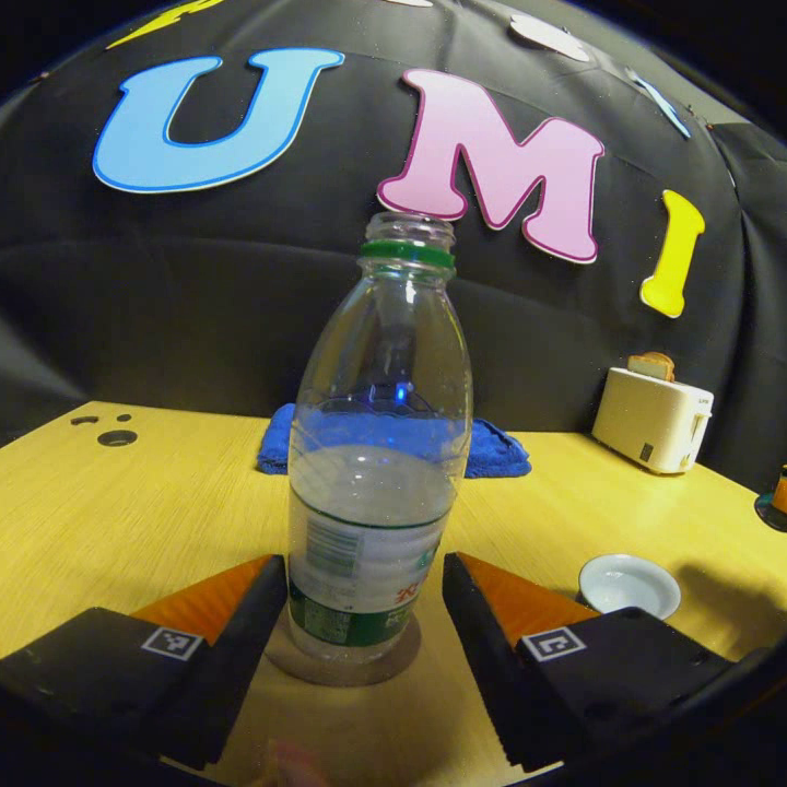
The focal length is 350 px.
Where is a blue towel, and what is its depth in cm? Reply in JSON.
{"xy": [494, 455], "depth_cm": 41.0}
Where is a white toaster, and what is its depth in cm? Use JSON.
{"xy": [655, 411], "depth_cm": 40.8}
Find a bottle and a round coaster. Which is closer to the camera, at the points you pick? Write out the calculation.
Bottle: at (383, 413), depth ≈ 9.9 cm
Round coaster: at (295, 659), depth ≈ 13.7 cm
Compare the depths: 9.9 < 13.7
Answer: bottle
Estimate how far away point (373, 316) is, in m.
0.099
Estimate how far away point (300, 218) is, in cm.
34.6
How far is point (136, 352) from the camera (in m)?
0.402
